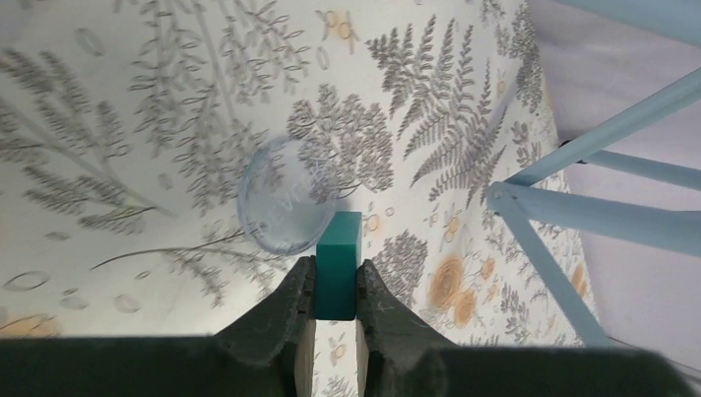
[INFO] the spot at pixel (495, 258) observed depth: 13.4 inches
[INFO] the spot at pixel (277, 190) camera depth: 7.1 inches
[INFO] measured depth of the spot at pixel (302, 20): 6.8 inches
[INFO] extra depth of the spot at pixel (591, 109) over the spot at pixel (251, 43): 7.5 inches
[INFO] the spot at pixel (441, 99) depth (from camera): 9.8 inches
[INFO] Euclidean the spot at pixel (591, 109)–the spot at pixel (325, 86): 10.4 inches
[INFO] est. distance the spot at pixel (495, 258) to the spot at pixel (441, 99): 6.0 inches
